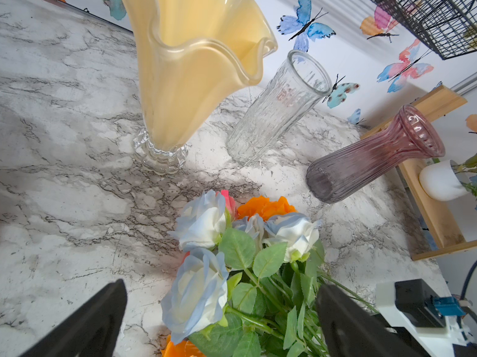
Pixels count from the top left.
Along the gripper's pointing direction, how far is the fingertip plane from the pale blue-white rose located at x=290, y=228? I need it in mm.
115 millimetres in the pointing direction.

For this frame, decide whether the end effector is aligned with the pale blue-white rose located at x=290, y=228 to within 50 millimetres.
No.

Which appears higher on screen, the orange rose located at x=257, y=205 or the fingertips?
The orange rose located at x=257, y=205 is higher in the photo.

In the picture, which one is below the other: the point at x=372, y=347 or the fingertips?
In the picture, the point at x=372, y=347 is below the fingertips.

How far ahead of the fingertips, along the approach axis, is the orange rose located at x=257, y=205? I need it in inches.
I'd say 7.9 inches.

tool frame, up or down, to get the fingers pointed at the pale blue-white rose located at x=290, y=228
In the gripper's own frame, pointing straight at the pale blue-white rose located at x=290, y=228 requires the gripper to move down.

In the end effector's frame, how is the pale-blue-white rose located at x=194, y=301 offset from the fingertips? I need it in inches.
Move 0.9 inches left, 3.2 inches down and 2.0 inches forward.

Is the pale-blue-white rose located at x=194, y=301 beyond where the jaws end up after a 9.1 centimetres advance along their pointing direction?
No.

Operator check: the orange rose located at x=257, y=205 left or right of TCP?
Hmm, right.

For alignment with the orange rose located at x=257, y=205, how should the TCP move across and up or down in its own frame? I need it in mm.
The sideways and vertical offset from the gripper's axis to the orange rose located at x=257, y=205 is 57 millimetres right and 91 millimetres down.

